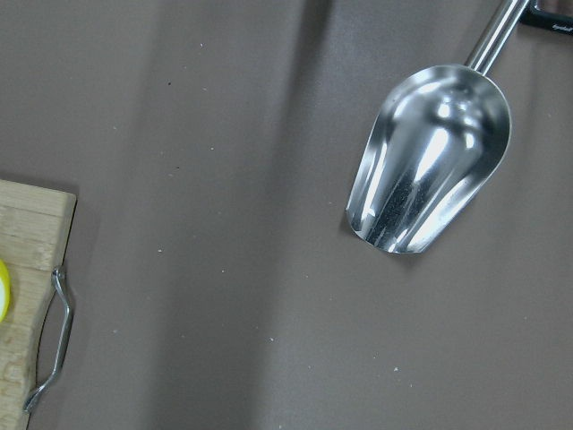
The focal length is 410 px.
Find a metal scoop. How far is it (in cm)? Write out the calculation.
Location: (430, 175)
Edges: (399, 83), (500, 164)
Size in the image = √((500 - 399)² + (164 - 83)²) = 129 px
True size ≈ 9.7 cm
Distance from the camera = focal length × true size / size in the image = 410 × 9.7 / 129 = 30.8 cm
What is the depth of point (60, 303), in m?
0.343
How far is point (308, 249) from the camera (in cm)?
34.5
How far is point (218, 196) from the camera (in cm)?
35.0
